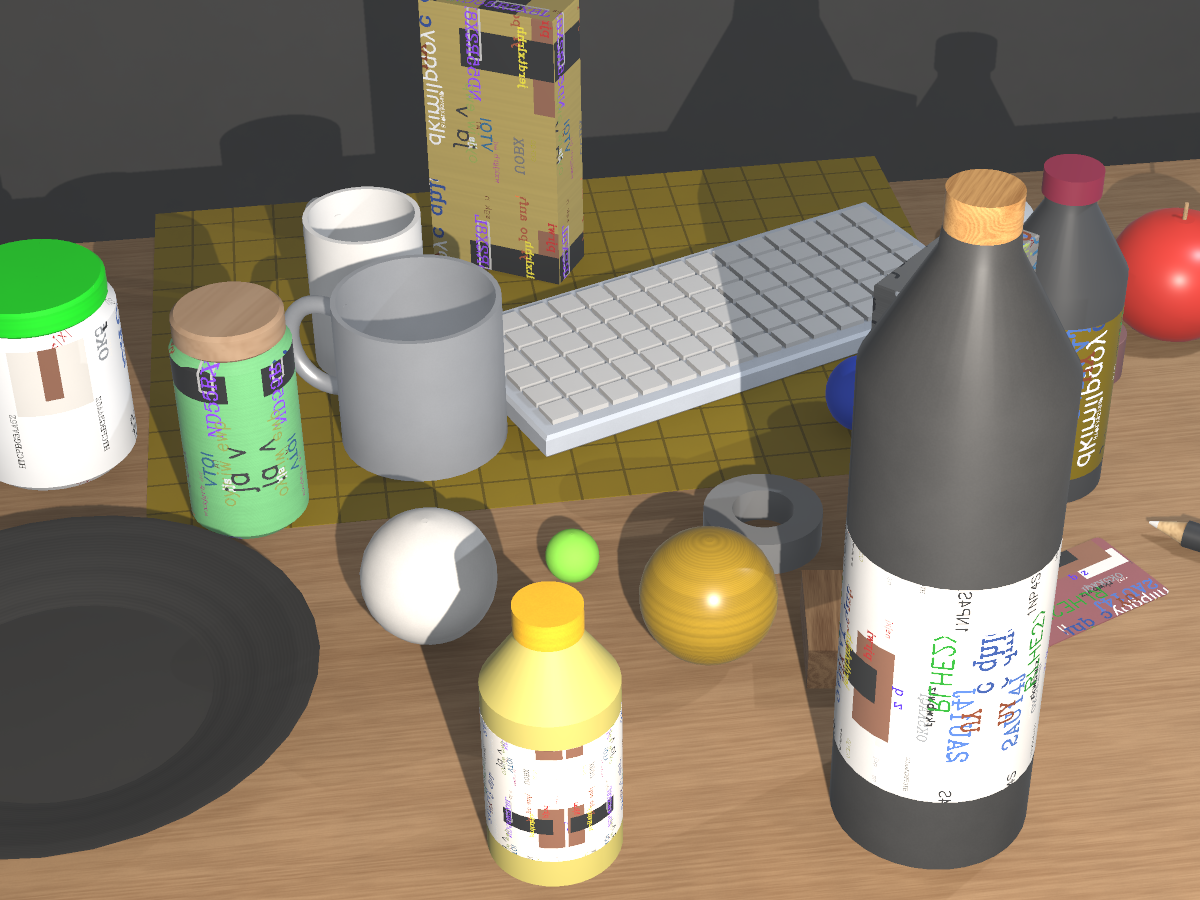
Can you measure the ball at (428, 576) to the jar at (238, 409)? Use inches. 5.5
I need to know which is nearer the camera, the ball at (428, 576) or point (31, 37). ball at (428, 576)
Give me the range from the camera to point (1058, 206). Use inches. 44.4
